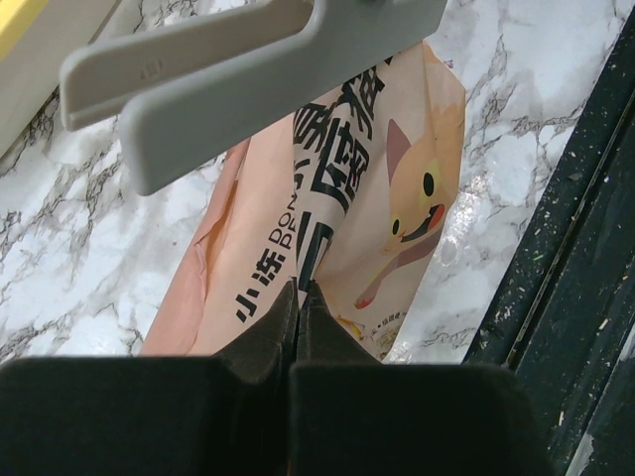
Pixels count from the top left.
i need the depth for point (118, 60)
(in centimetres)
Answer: 7 cm
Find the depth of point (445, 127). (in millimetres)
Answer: 183 mm
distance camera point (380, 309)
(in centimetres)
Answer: 21 cm
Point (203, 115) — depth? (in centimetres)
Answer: 8 cm
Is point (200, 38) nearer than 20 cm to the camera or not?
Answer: yep
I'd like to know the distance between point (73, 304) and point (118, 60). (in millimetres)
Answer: 275 mm
